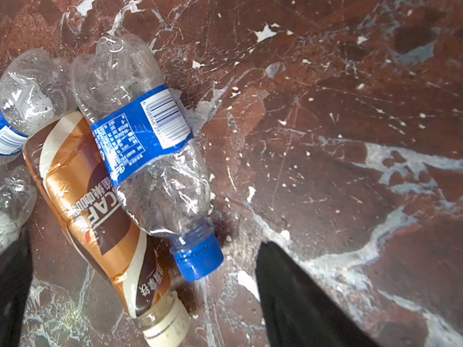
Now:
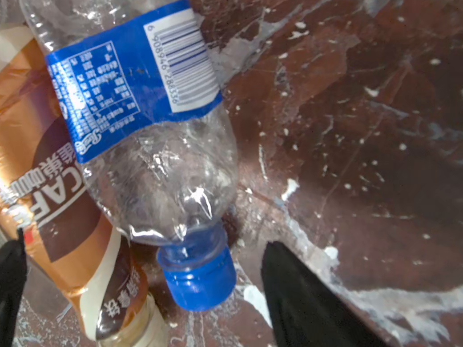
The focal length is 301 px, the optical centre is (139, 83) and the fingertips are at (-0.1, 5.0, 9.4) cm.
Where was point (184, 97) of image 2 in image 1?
[168, 138]
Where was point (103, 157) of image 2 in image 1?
[127, 181]
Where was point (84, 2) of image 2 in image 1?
[111, 92]
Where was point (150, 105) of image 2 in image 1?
[150, 146]
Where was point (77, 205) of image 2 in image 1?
[115, 214]
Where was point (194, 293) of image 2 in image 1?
[191, 267]
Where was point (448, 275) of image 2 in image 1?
[357, 236]
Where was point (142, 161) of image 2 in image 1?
[151, 182]
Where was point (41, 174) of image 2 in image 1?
[92, 196]
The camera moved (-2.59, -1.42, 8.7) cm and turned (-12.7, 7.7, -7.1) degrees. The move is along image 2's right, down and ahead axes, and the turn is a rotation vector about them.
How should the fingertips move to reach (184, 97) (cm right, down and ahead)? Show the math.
Match in image 1: (168, 138)
Lens distortion: small
With the camera's turn undone = (168, 138) rotated by (12.7, -7.7, 7.1) degrees = (124, 71)
Parallax in x = 124 - 184 = -60 px
Pixels from centre = 124 - 139 = -15 px
Depth = (focal length × move right - pixels from centre × move ahead) / parallax = (301 × (-2.59) - (-15) × 8.7) / (-60) = (-779.59 - (-130.5)) / (-60) = -649.09 / (-60) = 10.8 cm
Right of the camera = (x - centre x) × depth / focal length = (184 - 139) × 10.8 / 301 = 1.6 cm
Down from the camera = (y - centre y) × depth / focal length = (97 - 83) × 10.8 / 301 = 0.5 cm
Offset = (right, down, depth) - fingertips = (1.6, 0.5, 10.8) - (-0.1, 5.0, 9.4) = (1.7, -4.5, 1.4) cm
If I closed now, would that point be between the fingertips? no
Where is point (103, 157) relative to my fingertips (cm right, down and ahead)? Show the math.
Match in image 1: (127, 181)
Lens distortion: small, but non-square pixels can throw off triangulation
Depth by eye ≈ 11.8 cm
Right of the camera ≈ -1.4 cm
Down from the camera ≈ 2.7 cm
Offset = (right, down, depth) - fingertips = (-1.4, 2.7, 11.8) - (-0.1, 5.0, 9.4) = (-1.3, -2.3, 2.4) cm
If I closed now, would that point be between the fingertips? no
